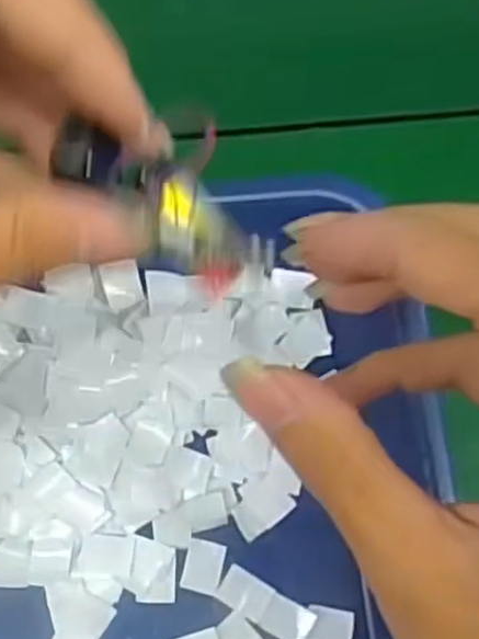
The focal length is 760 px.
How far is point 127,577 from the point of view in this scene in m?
0.281

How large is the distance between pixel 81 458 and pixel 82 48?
0.566 feet

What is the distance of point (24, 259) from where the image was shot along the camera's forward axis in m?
0.165

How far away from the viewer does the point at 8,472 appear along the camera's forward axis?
285mm

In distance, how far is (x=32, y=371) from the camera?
0.295 meters

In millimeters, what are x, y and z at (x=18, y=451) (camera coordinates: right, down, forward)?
(-86, 51, 288)

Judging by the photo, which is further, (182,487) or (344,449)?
(182,487)

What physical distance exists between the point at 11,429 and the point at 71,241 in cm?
14.5

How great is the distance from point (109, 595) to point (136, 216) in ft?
0.554

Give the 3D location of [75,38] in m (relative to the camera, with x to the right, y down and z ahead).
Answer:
(-0.032, -0.054, 0.154)

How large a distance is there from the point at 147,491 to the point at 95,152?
153 mm

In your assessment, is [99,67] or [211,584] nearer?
[99,67]

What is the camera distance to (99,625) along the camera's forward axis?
0.277 m

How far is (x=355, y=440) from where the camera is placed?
167 mm

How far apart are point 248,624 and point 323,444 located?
0.152 metres

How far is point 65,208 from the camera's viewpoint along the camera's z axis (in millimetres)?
166

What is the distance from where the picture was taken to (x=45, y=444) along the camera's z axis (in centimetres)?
29.0

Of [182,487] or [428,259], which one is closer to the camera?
[428,259]

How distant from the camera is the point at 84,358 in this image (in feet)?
0.977

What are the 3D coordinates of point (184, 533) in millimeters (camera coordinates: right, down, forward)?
(-21, 84, 291)

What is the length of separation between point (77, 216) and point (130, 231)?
0.041 feet
